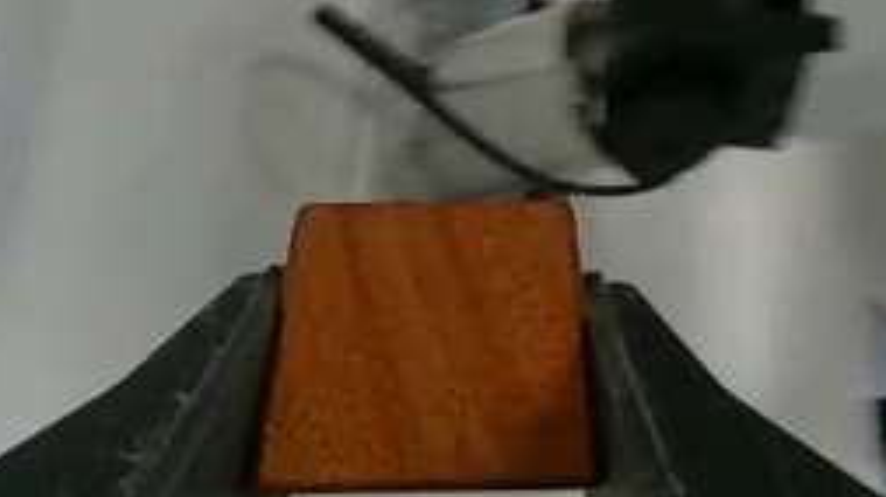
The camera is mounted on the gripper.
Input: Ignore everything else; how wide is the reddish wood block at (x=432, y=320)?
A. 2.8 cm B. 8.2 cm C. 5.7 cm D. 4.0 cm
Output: A. 2.8 cm
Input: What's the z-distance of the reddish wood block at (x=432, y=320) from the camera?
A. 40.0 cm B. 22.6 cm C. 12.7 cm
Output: C. 12.7 cm
